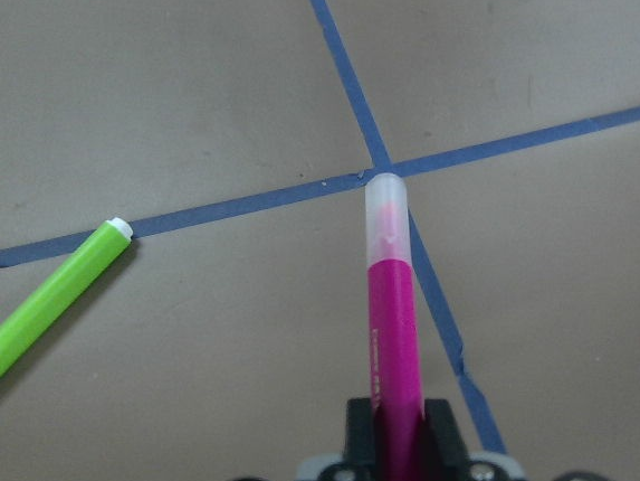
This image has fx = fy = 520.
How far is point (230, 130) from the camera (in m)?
0.29
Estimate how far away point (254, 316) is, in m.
0.25
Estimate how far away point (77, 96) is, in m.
0.30
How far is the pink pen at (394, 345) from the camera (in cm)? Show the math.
Real size ~ 1.5 cm
Endpoints: (370, 347), (419, 344)
Apparent size = sqrt((419 - 370)**2 + (347 - 344)**2) = 49 px
Depth = focal length * real size / apparent size = 520 * 1.5 / 49 = 15.9 cm
